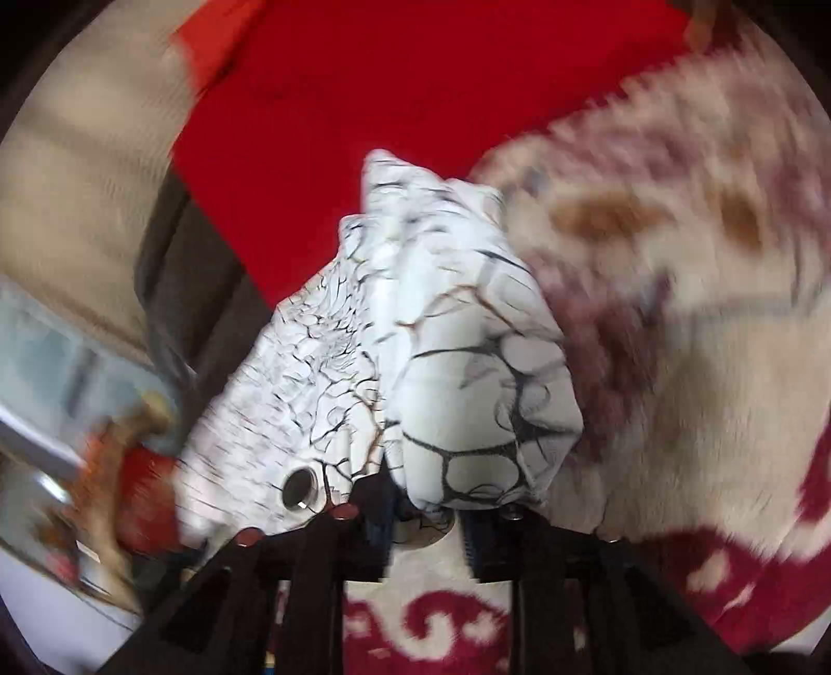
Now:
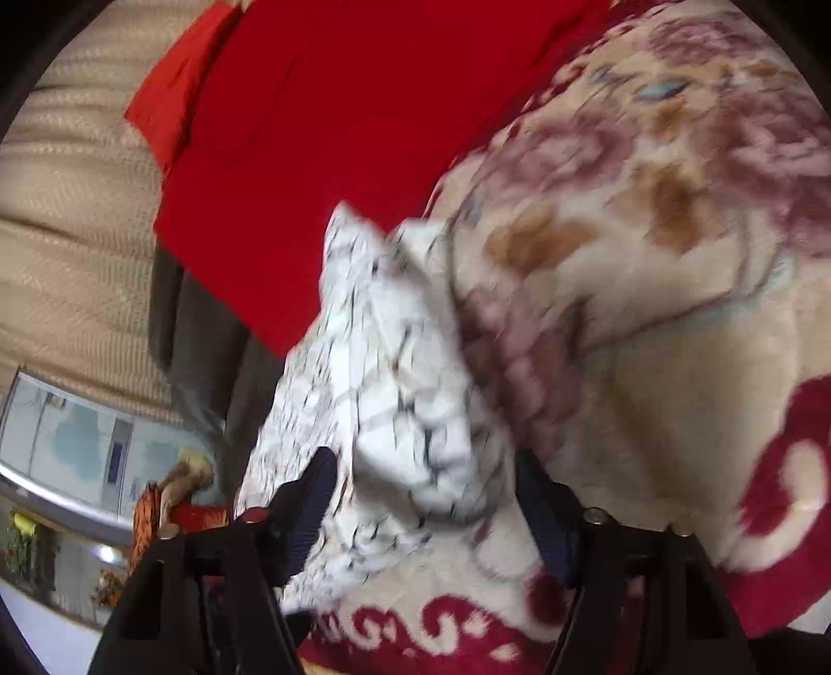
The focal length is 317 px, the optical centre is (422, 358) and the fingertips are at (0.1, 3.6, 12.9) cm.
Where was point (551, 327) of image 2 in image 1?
[627, 297]
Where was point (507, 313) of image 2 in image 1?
[573, 278]
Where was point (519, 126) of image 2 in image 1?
[583, 122]
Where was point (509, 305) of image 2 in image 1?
[577, 271]
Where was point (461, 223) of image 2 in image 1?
[520, 191]
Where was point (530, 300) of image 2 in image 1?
[602, 270]
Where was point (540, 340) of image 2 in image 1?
[613, 307]
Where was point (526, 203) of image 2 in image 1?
[600, 183]
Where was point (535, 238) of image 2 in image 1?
[609, 213]
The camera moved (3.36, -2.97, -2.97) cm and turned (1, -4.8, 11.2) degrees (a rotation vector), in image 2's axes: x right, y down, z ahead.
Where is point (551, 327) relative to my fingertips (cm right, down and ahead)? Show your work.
Match in image 1: (627, 297)
Lens distortion: too large to triangulate
Depth ≈ 14.6 cm
Right of the camera ≈ 6.4 cm
Down from the camera ≈ -1.5 cm
From the fingertips = (right, down, depth) − fingertips = (6.4, -1.5, 14.6) − (0.1, 3.6, 12.9) = (6.3, -5.1, 1.7) cm
Between the fingers? no
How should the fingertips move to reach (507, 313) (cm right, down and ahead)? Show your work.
Match in image 1: (573, 278)
Lens distortion: too large to triangulate
Depth ≈ 17.0 cm
Right of the camera ≈ 4.7 cm
Down from the camera ≈ -2.5 cm
From the fingertips = (right, down, depth) − fingertips = (4.7, -2.5, 17.0) − (0.1, 3.6, 12.9) = (4.6, -6.1, 4.1) cm
Between the fingers? no
